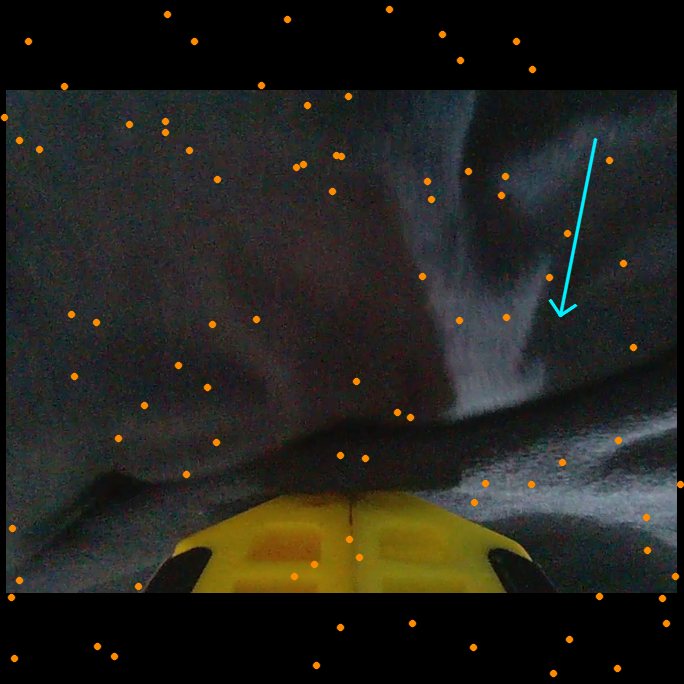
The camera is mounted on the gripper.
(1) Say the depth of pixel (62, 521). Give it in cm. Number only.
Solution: 9.2
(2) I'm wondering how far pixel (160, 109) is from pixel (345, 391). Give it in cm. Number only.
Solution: 5.4
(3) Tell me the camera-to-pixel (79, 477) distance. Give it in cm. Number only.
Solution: 8.9
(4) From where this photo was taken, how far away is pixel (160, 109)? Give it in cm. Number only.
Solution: 6.5
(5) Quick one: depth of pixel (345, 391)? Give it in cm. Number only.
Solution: 8.3
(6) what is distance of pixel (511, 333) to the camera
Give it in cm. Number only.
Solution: 8.0
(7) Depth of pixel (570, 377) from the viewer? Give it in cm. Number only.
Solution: 8.4
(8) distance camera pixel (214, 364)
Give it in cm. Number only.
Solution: 8.1
